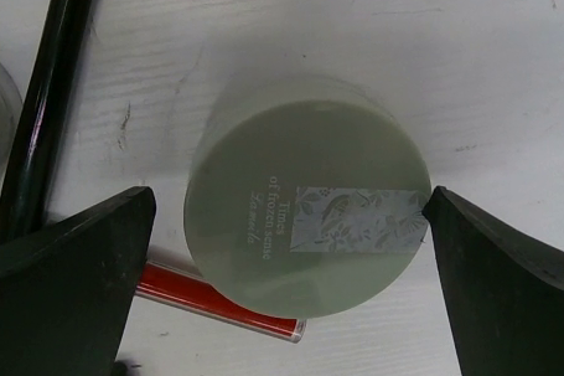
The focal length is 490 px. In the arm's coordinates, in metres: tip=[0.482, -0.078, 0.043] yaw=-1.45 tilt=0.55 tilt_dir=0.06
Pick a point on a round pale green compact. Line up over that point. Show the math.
Round pale green compact: pixel (308, 216)
Going straight down, the gripper lands at: (291, 201)
Gap right in the picture ≈ 0.006 m
Gap up in the picture ≈ -0.004 m
Picture right, in the arm's axes = (cos(yaw), sin(yaw)) = (cos(-1.45), sin(-1.45)) = (0.121, -0.993)
Picture up, in the arm's axes = (-sin(yaw), cos(yaw)) = (0.993, 0.121)
Move = gap right · picture right + gap up · picture up = 0.006 · (0.121, -0.993) + (-0.004) · (0.993, 0.121) = (-0.003, -0.006) m
Target = tip + move = (0.482, -0.078) + (-0.003, -0.006) = (0.479, -0.084) m
Length of the move = √((-0.003)² + (-0.006)²) = 0.007 m
Lined up to begin with (within 0.02 m)? 0.007 < 0.02, so yes
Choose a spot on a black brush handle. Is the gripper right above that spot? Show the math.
Black brush handle: pixel (45, 103)
Going straight down, the gripper lands at: (291, 201)
Gap right in the picture ≈ -0.077 m
Gap up in the picture ≈ 0.028 m
Picture right, in the arm's axes = (cos(yaw), sin(yaw)) = (cos(-1.45), sin(-1.45)) = (0.121, -0.993)
Picture up, in the arm's axes = (-sin(yaw), cos(yaw)) = (0.993, 0.121)
Move = gap right · picture right + gap up · picture up = -0.077 · (0.121, -0.993) + 0.028 · (0.993, 0.121) = (0.018, 0.080) m
Target = tip + move = (0.482, -0.078) + (0.018, 0.080) = (0.500, 0.002) m
Length of the move = √(0.018² + 0.080²) = 0.082 m
Lined up (within 0.02 m)? 0.082 ≥ 0.02, so no
